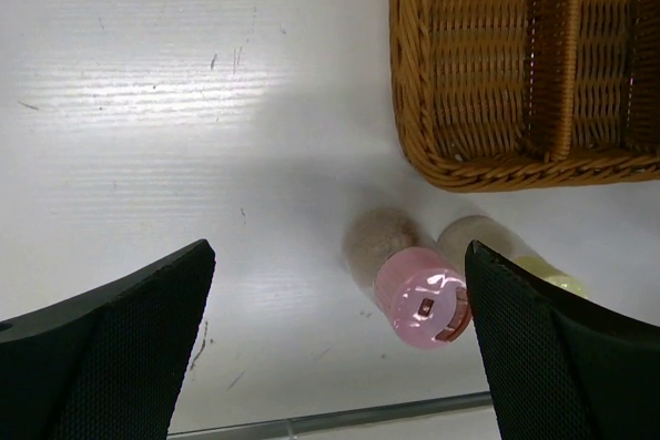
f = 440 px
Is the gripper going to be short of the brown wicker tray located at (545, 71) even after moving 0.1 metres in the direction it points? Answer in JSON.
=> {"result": true}
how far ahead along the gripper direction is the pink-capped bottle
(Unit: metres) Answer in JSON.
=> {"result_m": 0.039}
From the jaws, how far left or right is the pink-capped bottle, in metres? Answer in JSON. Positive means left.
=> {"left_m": -0.029}
